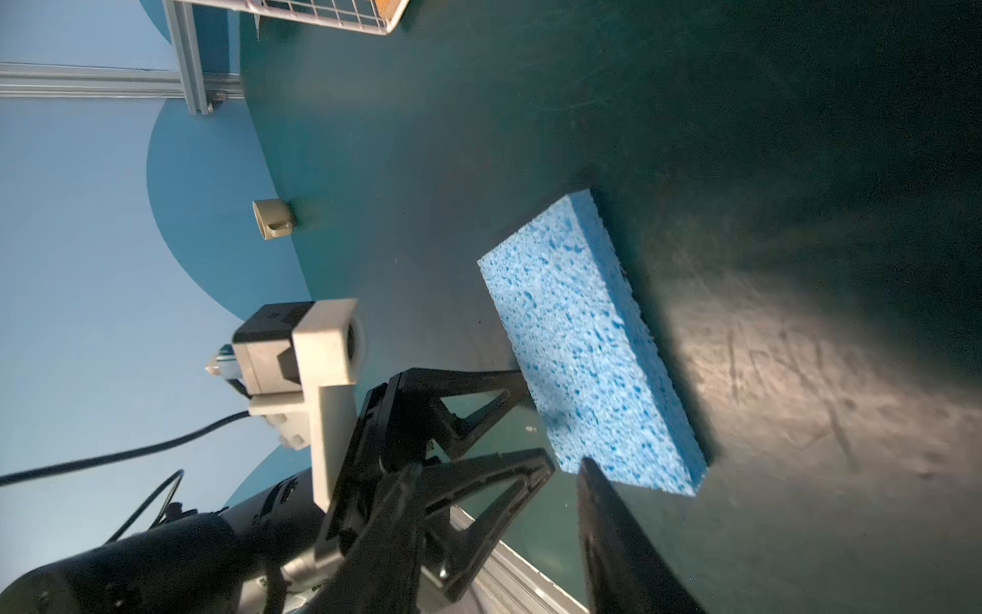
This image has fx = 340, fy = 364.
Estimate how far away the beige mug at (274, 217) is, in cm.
57.5
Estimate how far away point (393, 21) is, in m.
0.214
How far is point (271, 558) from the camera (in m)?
0.173
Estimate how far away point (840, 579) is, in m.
0.116
